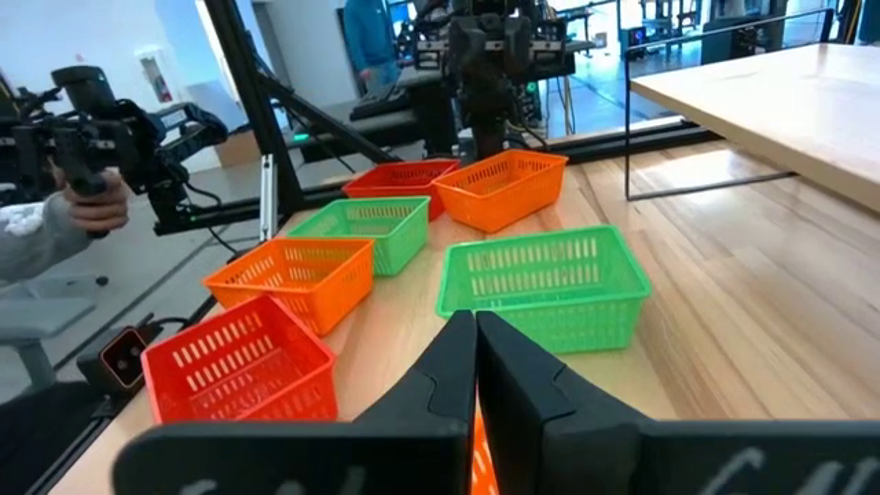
(1) Relative to the hand, does the orange basket at pixel (487, 204) fall on the left or right?
A) right B) left
Solution: A) right
(2) By how much, and which way, is the green basket at pixel (560, 281) off to the side of the gripper?
A) 3.8 inches right B) 3.8 inches left
Solution: A) 3.8 inches right
(3) how far in front of the tool tip is the green basket at pixel (560, 281), along the approach
A) 6.8 inches B) 4.2 inches C) 10.8 inches
Solution: C) 10.8 inches
